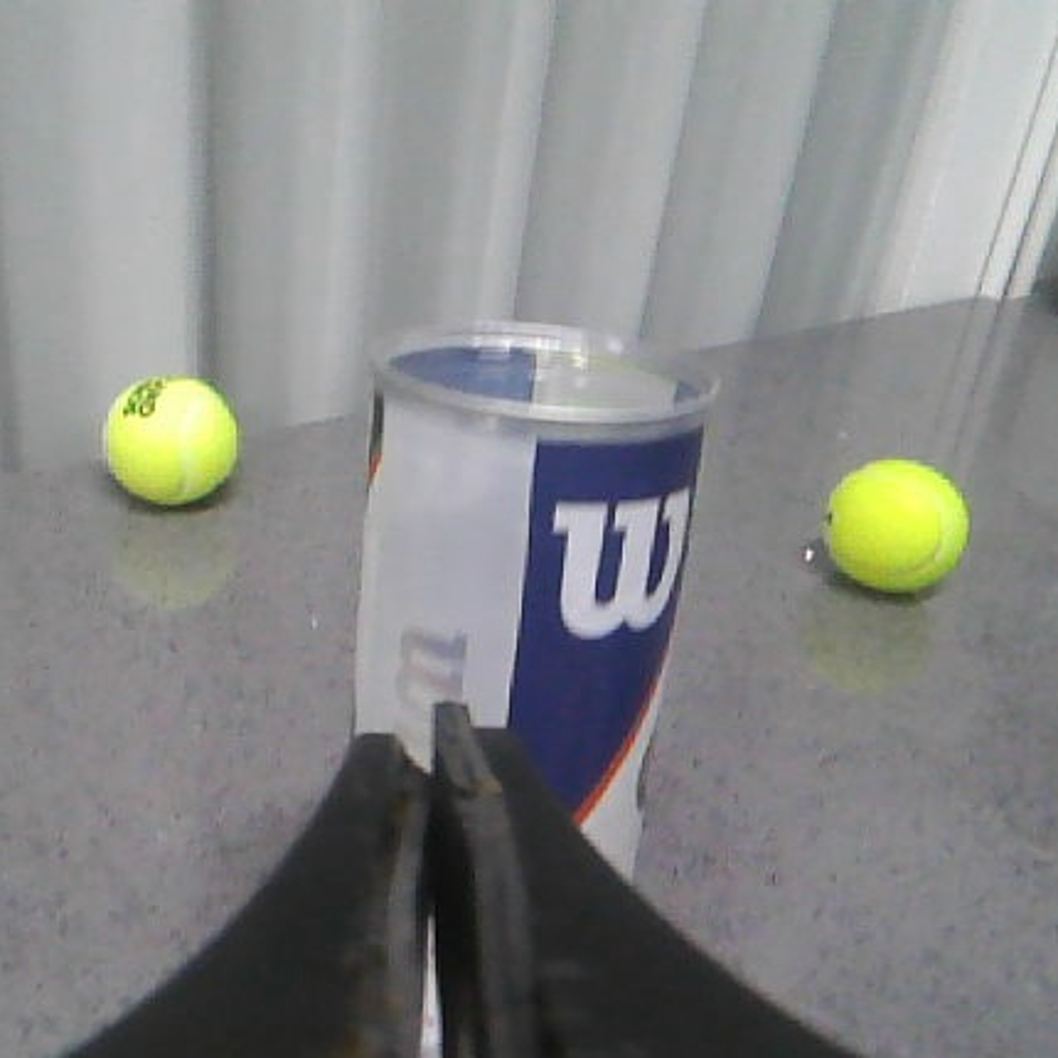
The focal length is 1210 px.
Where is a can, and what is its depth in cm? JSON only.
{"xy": [535, 594], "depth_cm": 24.3}
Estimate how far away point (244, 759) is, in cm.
42.9
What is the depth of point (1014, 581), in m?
0.62
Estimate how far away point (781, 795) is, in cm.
44.9
